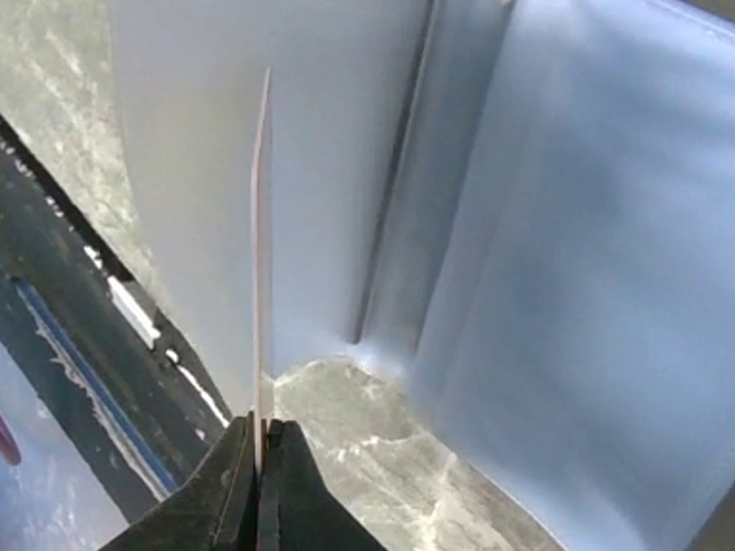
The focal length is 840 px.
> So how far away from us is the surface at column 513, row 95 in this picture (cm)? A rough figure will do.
14 centimetres.
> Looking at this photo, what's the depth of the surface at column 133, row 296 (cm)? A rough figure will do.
28 centimetres.
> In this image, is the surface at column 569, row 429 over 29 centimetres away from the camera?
Nope.
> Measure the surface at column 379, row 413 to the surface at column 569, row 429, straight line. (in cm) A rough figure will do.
7 centimetres.
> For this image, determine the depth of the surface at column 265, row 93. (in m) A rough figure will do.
0.14 metres.
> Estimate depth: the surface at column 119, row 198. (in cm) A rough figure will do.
27 centimetres.
